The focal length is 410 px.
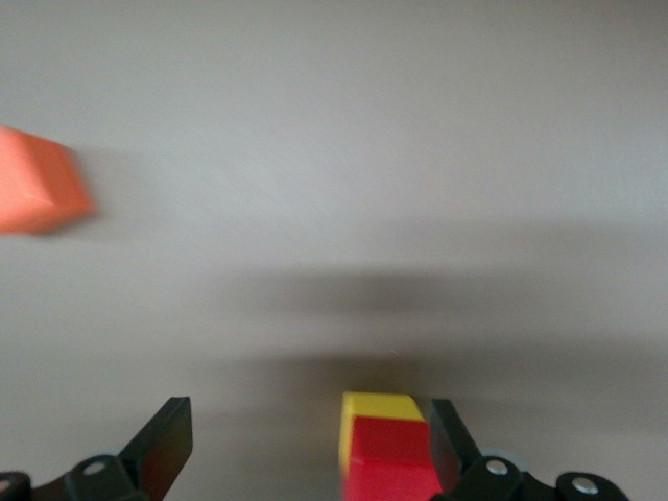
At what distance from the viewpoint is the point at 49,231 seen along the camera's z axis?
0.286 meters

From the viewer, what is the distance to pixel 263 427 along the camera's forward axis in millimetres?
305

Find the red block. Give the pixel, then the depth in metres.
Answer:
(388, 466), 0.208 metres

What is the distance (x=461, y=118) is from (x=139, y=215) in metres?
0.241

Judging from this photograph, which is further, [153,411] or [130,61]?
[153,411]

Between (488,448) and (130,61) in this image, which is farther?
(488,448)

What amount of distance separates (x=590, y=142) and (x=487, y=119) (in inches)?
3.04

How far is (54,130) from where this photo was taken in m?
0.282

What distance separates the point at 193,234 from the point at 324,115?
126 millimetres

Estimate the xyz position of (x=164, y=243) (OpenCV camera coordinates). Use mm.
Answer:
(-125, -8, 291)

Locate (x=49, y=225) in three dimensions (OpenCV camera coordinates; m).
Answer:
(-0.194, -0.020, 0.271)

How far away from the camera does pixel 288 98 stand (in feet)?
0.933

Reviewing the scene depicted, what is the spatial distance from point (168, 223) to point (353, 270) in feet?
0.451

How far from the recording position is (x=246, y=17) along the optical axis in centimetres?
27.9

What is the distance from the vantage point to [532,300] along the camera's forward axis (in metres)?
0.300

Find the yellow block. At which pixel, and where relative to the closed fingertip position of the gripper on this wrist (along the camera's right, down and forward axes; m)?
[380, 406], offset (0.040, 0.042, 0.113)

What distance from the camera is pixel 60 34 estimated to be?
278mm

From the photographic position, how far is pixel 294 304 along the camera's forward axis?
0.977 ft
